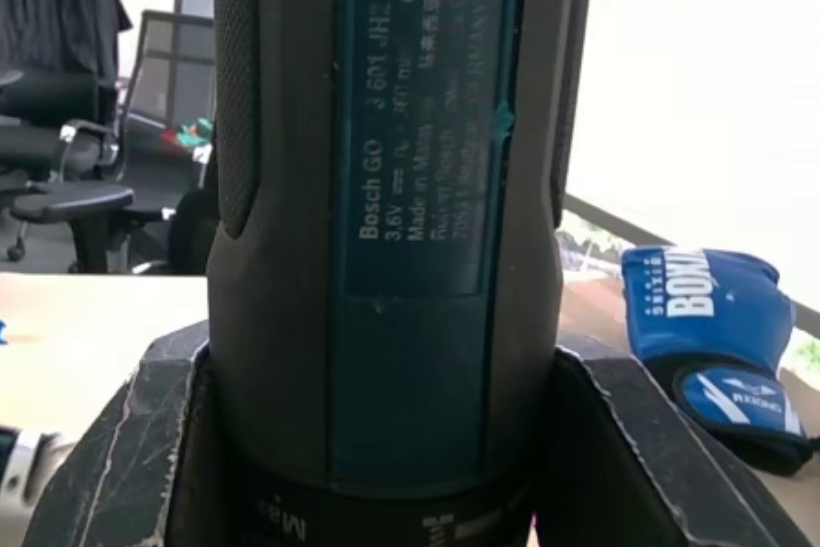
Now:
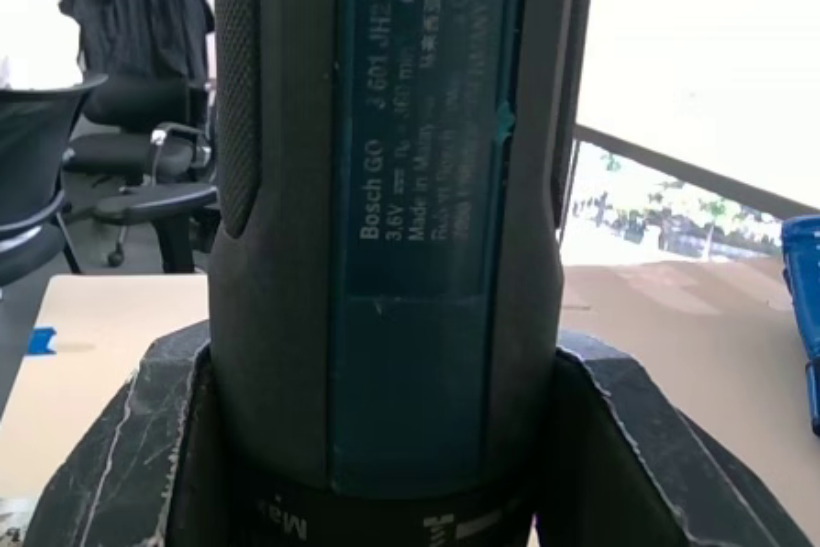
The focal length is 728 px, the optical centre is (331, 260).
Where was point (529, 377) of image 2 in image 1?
on the gripper
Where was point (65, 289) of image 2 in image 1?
[10, 284]
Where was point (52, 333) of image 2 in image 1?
[1, 325]
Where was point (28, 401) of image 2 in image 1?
out of view
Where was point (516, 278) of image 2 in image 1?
on the gripper
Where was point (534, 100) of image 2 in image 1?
on the gripper
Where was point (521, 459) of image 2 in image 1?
on the gripper
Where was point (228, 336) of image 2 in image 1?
on the gripper
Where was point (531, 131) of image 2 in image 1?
on the gripper
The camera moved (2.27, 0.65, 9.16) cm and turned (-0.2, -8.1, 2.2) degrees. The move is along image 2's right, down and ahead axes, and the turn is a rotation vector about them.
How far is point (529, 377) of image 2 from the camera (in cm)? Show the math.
Same point in image 1: it moves with the camera, so can't triangulate
Depth ~ 7.3 cm
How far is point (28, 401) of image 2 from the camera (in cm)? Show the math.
Same point in image 1: out of view, so can't triangulate
Depth ~ 44.2 cm
